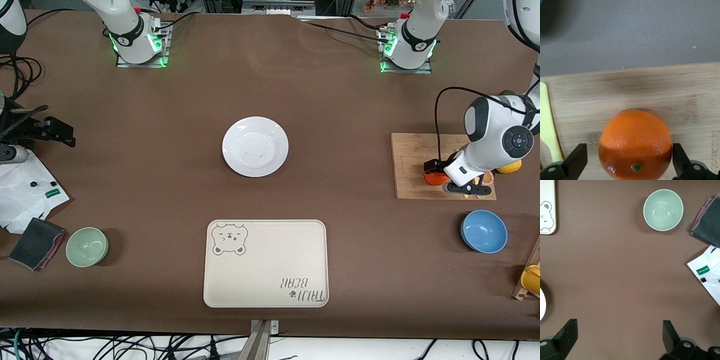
What distance separates the small round orange at (635, 144) from the camera? [cm] A rough figure will do. Say it as you would aloud. thirteen centimetres
how far away is the surface at (556, 98) from the camera in this shot
[cm] A rough figure will do. Say it as you would aloud. seventeen centimetres
From this vantage point, how far off is the surface at (611, 102)? [cm] A rough figure will do. Say it as you would aloud. seventeen centimetres
